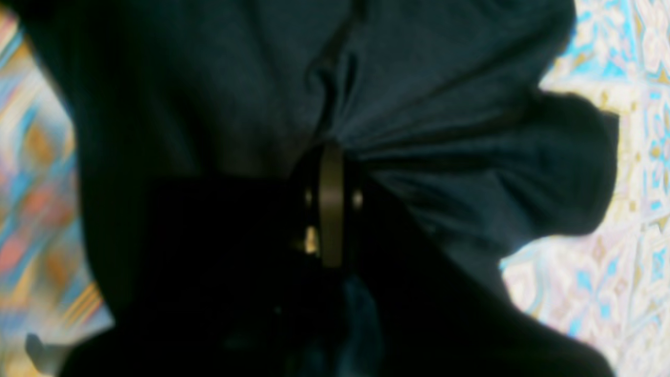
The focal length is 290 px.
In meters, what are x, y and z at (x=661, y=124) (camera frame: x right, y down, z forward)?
(0.157, -0.031, 0.136)

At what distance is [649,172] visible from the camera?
0.139 meters

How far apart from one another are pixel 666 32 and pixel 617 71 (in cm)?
3.7

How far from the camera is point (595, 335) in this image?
0.483 ft

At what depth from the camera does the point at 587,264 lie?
0.139 meters

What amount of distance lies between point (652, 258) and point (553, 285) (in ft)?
0.222

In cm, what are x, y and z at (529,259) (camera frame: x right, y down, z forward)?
(8.9, 3.2, 13.1)

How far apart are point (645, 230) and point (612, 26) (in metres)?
0.101

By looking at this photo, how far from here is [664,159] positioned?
0.460 ft

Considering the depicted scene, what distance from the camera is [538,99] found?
0.123 meters

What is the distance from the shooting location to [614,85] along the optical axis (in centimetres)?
12.5

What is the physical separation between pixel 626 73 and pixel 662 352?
0.552 ft

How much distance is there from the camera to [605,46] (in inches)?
4.77

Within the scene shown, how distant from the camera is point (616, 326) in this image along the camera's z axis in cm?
15.1

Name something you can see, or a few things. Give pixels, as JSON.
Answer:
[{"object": "t-shirt", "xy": [445, 103]}]
